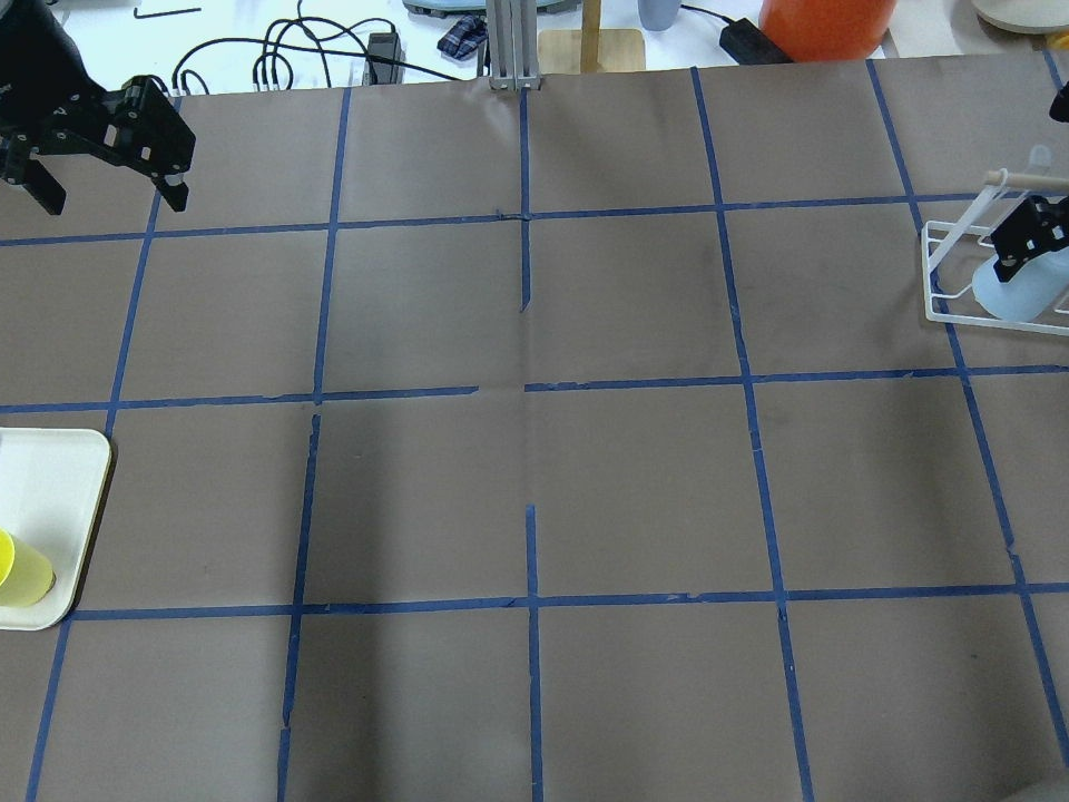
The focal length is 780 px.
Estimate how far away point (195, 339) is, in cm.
94.0
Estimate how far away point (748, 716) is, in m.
0.732
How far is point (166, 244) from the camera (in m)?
0.994
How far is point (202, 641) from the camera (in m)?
0.789
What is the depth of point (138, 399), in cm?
90.3
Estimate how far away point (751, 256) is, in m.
0.939
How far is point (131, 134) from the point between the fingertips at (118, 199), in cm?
7.5
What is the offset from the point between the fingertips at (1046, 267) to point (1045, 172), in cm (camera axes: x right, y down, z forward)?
0.5, -9.5, 0.9
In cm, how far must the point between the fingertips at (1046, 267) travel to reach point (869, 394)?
20.3
